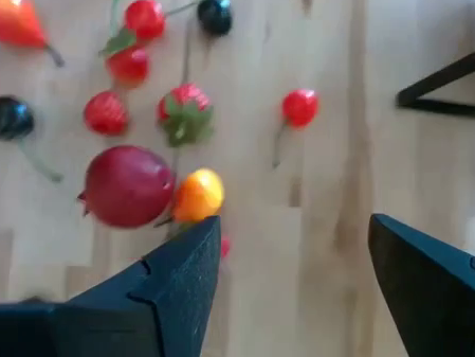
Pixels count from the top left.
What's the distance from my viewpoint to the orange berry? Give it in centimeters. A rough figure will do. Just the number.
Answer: 20
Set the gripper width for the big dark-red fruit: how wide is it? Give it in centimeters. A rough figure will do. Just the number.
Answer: 5
